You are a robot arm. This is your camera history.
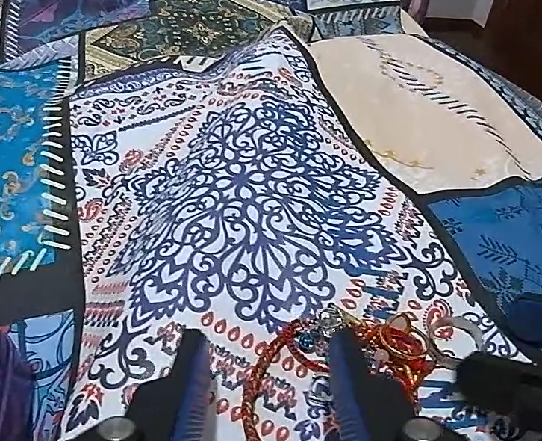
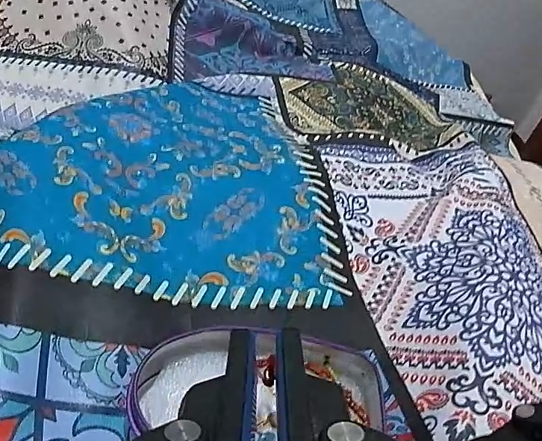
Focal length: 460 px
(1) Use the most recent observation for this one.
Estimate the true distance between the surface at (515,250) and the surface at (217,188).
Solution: About 7.4 inches.
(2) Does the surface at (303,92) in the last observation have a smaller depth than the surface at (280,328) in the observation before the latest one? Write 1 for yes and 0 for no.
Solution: 0
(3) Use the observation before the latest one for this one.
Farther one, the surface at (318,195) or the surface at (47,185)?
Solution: The surface at (47,185).
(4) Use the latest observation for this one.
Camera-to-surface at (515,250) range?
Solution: About 10.2 inches.
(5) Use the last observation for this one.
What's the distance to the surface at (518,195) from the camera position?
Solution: About 15.2 inches.
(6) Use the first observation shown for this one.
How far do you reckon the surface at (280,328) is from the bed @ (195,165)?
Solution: About 3.6 inches.
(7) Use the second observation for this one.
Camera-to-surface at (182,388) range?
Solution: About 6.5 inches.
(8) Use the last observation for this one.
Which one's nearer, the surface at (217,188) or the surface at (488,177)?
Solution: The surface at (217,188).
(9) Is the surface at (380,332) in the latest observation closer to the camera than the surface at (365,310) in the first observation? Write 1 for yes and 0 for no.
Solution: 0
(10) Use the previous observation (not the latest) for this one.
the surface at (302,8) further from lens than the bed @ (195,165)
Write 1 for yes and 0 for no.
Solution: 1
